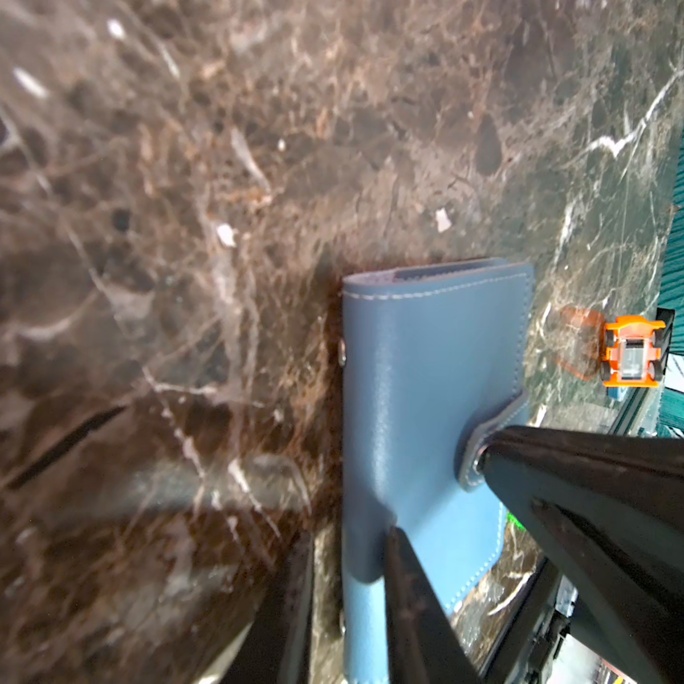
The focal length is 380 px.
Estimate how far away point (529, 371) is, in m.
0.178
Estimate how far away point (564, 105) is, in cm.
15.0
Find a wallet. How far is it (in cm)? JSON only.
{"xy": [434, 324], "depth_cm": 8.9}
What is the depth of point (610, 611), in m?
0.092
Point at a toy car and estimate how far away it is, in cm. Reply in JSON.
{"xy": [635, 338], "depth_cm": 23.5}
